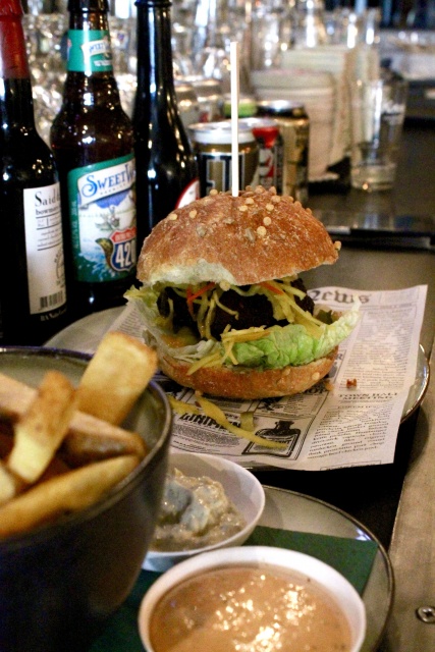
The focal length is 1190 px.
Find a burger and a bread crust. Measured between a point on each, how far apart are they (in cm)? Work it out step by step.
Burger: pixel (239, 296), depth ≈ 71.3 cm
Bread crust: pixel (235, 241), depth ≈ 69.9 cm
Gap across the image ≈ 3.2 cm
Depth gap = 71.3 - 69.9 = 1.4 cm
Straight-line distance = √(gap across the image² + depth gap²) = √(3.2² + 1.4²) = 3.5 cm
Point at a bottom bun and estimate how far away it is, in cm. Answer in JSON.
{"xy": [248, 378], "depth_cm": 69.4}
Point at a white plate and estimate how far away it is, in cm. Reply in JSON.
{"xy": [106, 318], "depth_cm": 79.7}
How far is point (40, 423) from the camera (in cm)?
42.6
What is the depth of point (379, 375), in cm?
71.8
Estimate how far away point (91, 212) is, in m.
0.78
